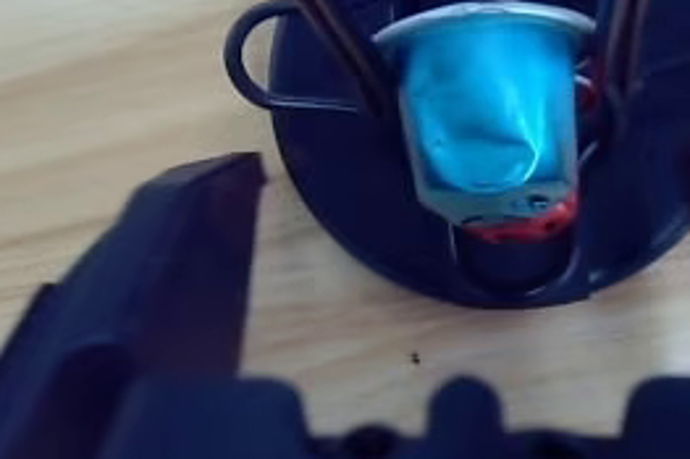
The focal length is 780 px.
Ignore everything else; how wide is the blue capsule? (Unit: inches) 1.0
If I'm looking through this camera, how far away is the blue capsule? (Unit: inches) 4.2
